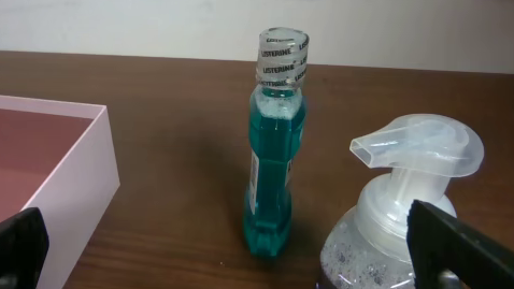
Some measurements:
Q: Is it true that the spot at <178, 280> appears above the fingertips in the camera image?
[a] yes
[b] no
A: [b]
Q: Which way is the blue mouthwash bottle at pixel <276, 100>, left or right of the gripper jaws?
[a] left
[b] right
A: [b]
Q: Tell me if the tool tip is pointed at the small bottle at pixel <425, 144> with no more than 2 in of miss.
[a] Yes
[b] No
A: [b]
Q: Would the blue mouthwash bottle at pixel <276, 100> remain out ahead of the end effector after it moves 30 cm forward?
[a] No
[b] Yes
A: [a]
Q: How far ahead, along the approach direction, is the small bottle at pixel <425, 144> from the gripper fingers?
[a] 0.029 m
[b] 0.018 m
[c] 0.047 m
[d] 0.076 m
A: [c]
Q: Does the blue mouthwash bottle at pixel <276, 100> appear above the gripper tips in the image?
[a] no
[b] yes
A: [b]
